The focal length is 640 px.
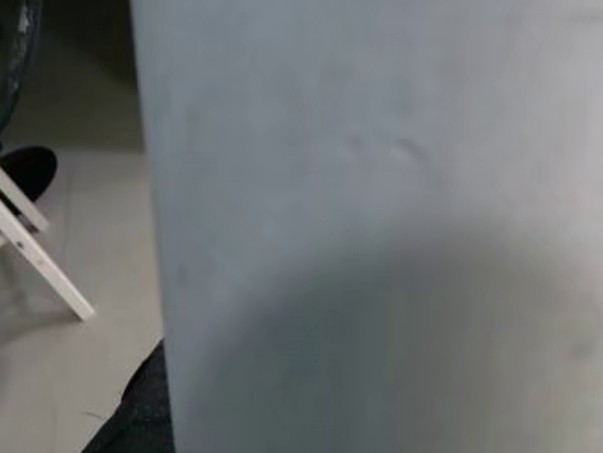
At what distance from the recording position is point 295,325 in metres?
0.052

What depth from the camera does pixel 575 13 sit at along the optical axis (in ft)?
0.148

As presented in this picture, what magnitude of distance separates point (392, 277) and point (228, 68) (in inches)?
0.79

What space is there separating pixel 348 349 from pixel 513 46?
1.01 inches

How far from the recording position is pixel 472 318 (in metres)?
0.050

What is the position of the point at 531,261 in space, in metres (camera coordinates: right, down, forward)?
(0.018, 0.003, 0.049)

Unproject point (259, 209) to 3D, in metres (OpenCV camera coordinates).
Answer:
(-0.003, -0.001, 0.050)

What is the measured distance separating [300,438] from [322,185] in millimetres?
22

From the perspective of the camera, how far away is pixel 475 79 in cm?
4.5

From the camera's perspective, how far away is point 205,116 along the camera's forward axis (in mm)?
50

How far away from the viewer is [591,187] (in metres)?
0.048

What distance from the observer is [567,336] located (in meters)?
0.051

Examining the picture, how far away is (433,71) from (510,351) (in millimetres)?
23

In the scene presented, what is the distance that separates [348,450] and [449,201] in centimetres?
2.2

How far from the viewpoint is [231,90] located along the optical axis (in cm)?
4.8

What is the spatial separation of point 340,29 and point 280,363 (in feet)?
0.087

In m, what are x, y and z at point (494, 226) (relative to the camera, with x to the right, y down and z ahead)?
(0.015, 0.000, 0.048)

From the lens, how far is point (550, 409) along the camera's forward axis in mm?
52
